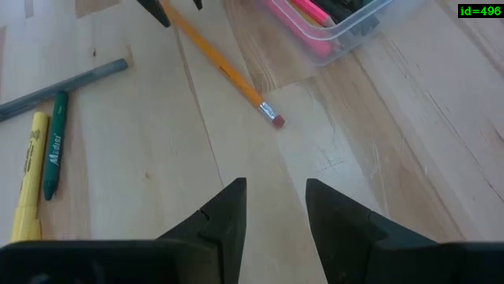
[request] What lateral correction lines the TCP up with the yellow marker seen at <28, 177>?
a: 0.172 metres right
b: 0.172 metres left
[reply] b
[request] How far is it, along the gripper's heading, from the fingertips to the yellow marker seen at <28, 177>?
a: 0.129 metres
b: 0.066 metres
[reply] b
